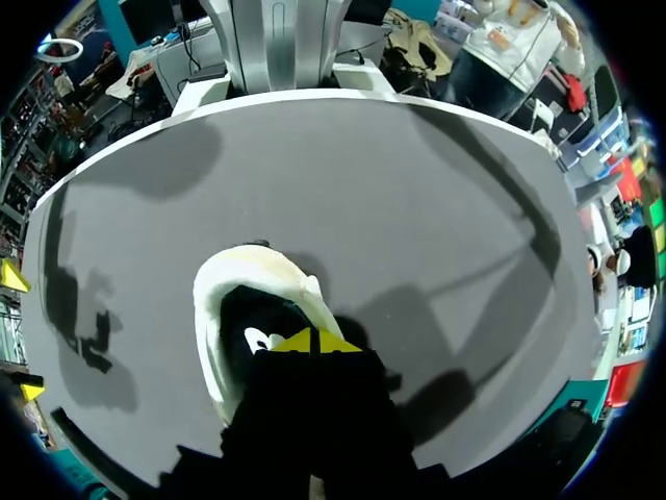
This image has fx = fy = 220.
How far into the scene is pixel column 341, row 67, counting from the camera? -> Around 672mm
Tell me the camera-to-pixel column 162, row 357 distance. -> Around 161mm
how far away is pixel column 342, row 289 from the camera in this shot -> Around 200mm
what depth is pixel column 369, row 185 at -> Around 236mm
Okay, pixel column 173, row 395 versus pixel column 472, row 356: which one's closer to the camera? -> Pixel column 173, row 395
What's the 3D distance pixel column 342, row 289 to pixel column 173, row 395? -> Around 215mm
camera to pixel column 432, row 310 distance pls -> Around 199mm
